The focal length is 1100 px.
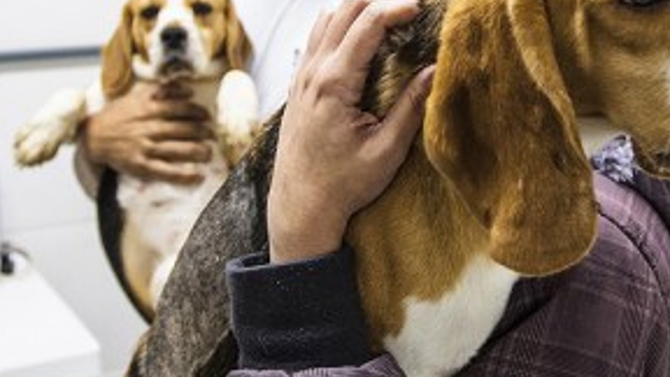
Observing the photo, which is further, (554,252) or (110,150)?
(110,150)

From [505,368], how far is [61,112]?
1292 millimetres

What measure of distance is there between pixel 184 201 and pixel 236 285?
105cm

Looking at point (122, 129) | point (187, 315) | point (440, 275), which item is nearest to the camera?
point (440, 275)

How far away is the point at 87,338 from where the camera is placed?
2236 millimetres

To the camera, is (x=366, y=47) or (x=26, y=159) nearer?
(x=366, y=47)

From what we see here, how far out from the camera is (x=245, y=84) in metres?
1.89

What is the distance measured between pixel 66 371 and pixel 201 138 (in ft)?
1.86

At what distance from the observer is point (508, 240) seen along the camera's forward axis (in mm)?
770

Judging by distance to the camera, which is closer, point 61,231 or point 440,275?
point 440,275

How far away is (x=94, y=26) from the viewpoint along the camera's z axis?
9.90 ft

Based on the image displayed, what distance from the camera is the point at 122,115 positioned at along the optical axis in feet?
6.57

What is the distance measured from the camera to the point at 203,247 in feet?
3.69

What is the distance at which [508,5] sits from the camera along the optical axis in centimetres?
77

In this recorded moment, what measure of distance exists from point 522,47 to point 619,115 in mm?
102

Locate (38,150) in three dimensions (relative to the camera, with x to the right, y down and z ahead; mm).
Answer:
(-547, -71, 1995)

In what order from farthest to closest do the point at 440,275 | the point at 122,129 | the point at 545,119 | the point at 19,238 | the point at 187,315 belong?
the point at 19,238 → the point at 122,129 → the point at 187,315 → the point at 440,275 → the point at 545,119

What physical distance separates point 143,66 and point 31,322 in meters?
0.68

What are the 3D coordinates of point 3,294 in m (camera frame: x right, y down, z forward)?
(-0.78, 0.25, 2.54)

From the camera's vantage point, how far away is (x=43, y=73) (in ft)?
9.68

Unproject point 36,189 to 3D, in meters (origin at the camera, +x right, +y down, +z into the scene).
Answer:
(-0.82, 0.00, 2.97)

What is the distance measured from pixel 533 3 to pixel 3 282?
2.11 meters

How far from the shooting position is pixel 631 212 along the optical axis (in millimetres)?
1038
